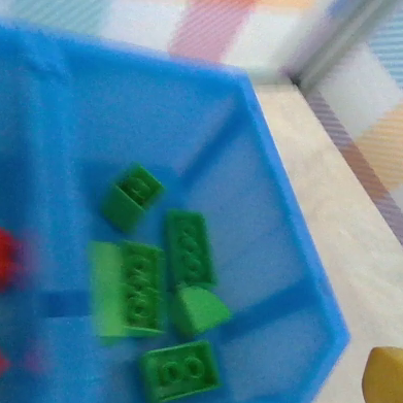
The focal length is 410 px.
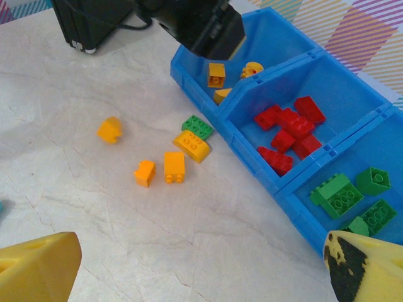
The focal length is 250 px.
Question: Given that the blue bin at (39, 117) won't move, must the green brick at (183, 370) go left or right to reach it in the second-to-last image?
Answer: left

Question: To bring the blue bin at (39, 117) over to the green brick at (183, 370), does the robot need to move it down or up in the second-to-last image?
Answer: down

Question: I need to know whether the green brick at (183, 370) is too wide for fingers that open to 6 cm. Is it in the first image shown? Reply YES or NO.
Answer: NO

